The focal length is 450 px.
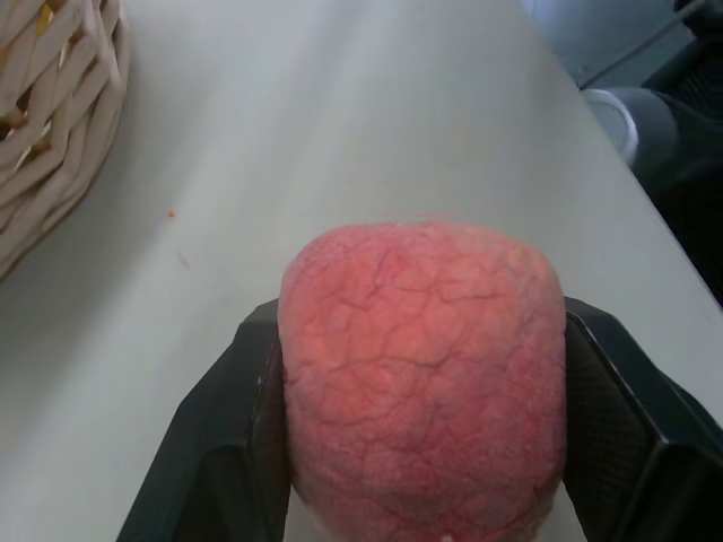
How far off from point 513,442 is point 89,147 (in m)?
0.137

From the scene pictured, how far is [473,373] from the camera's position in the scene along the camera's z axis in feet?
0.200

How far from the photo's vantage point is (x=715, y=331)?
11.7 centimetres

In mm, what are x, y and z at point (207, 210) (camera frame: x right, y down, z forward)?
(-49, -20, 141)

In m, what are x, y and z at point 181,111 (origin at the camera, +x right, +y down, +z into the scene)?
(-0.066, -0.059, 0.161)

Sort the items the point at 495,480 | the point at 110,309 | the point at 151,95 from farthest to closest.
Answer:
the point at 151,95
the point at 110,309
the point at 495,480

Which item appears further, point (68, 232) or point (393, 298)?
point (68, 232)

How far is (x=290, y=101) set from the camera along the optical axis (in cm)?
16.3

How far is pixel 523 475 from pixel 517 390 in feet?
0.040

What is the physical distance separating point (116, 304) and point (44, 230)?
0.029 meters

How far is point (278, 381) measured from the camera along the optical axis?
0.225ft

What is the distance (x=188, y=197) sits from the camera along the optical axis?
0.144 m

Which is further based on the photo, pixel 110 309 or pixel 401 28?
pixel 401 28

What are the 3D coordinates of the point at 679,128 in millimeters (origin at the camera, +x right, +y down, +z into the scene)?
(223, -102, 308)

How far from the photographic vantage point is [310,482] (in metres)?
0.067

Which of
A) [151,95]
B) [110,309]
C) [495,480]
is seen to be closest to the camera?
[495,480]

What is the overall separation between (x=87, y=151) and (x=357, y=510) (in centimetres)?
12.6

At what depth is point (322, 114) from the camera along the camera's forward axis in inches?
6.28

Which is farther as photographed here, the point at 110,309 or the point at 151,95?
the point at 151,95

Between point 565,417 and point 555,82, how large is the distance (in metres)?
0.140

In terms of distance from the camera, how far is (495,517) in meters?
0.062

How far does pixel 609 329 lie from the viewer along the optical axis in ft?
0.234
